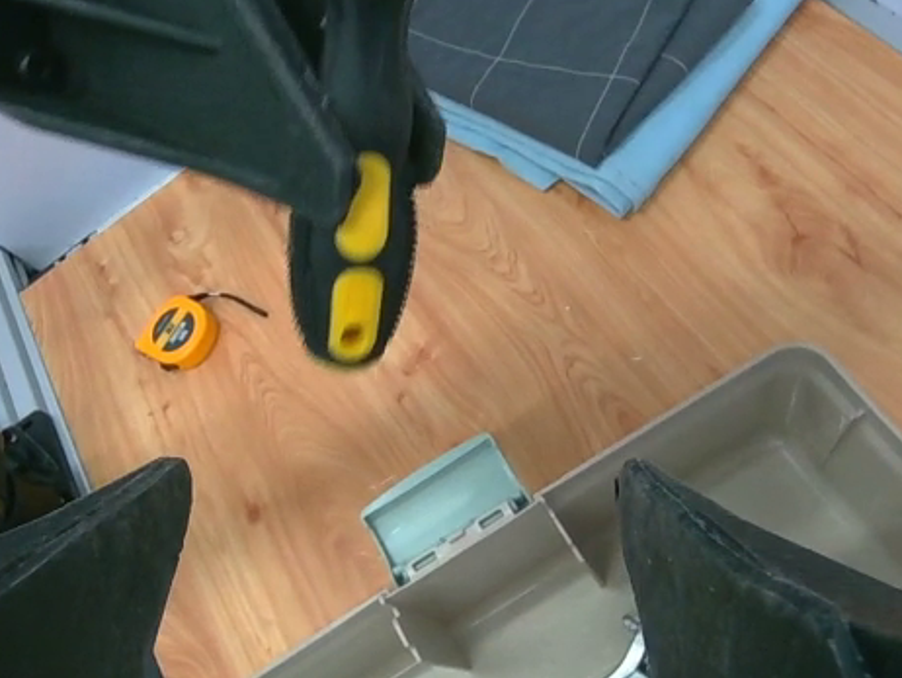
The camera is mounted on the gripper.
the toolbox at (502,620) left/right from fingers:
Right: 5 centimetres
the black-and-yellow screwdriver left/right from fingers:
Left: 1 centimetre
the toolbox forward offset from fingertips along the gripper's pointing direction:
12 centimetres
